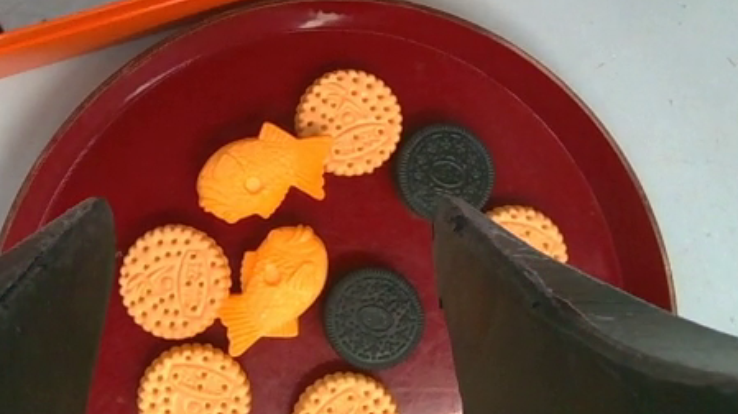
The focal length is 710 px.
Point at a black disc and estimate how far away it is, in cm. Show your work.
Location: (375, 319)
Endpoints: (324, 319), (423, 319)
Size in pixels = 423 - 324 = 99 px
Actual size: about 4.4 cm
Depth = focal length * actual size / size in pixels = 710 * 4.4 / 99 = 31.6 cm
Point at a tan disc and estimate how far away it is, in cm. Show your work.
Location: (196, 390)
Endpoints: (138, 400), (250, 400)
Size in pixels = 250 - 138 = 112 px
Actual size: about 4.8 cm
Depth = focal length * actual size / size in pixels = 710 * 4.8 / 112 = 30.4 cm
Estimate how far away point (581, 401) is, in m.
0.077
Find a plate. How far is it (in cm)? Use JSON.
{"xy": [221, 81], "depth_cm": 32.2}
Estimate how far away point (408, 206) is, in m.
0.321
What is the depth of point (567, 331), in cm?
8.0
